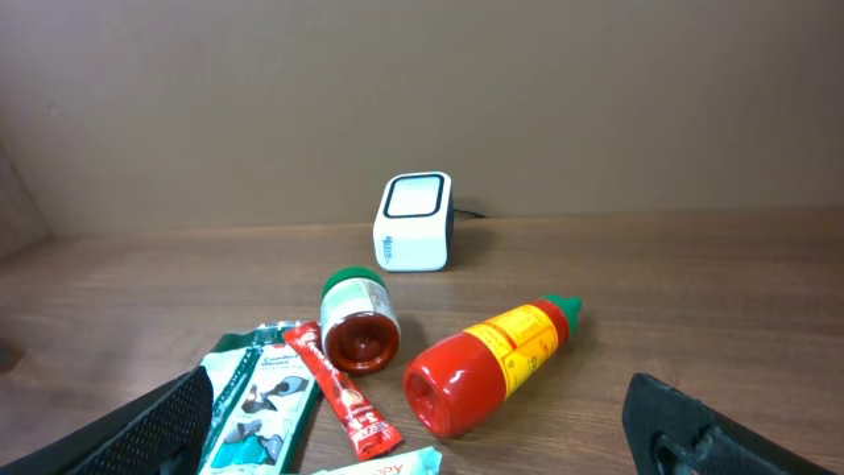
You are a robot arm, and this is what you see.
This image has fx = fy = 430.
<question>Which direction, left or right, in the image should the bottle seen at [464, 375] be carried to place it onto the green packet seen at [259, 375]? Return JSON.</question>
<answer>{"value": "left"}</answer>
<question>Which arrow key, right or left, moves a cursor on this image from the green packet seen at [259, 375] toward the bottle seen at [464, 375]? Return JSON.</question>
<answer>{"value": "right"}</answer>
